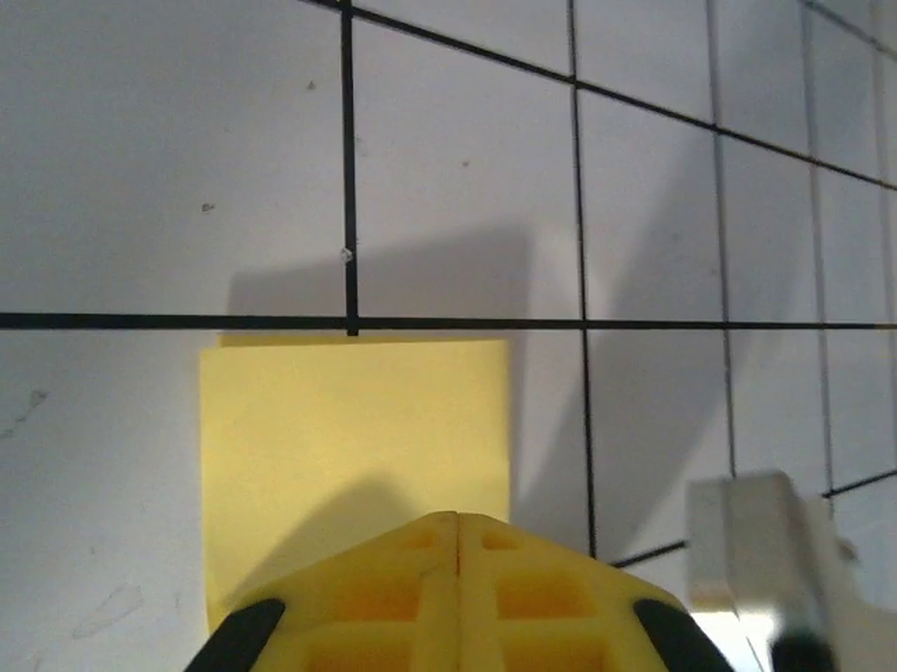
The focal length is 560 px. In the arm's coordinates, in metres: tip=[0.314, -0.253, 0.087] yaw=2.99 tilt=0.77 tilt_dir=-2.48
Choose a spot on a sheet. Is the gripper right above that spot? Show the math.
Sheet: pixel (352, 422)
Spot straight below the gripper: (299, 473)
Error right in the image ~ 0.016 m
Error up in the image ~ 0.015 m
Image right, in the arm's axes = (cos(yaw), sin(yaw)) = (cos(2.99), sin(2.99)) = (-0.989, 0.151)
Image up, in the arm's axes = (-sin(yaw), cos(yaw)) = (-0.151, -0.989)
Move = error right * image right + error up * image up = 0.016 * (-0.989, 0.151) + 0.015 * (-0.151, -0.989) = (-0.018, -0.012) m
Goal = tip + move = (0.314, -0.253) + (-0.018, -0.012) = (0.296, -0.265) m
Distance to move = sqrt((-0.018)**2 + (-0.012)**2) = 0.022 m
Lined up (within 0.02 m)? 0.022 >= 0.02, so no
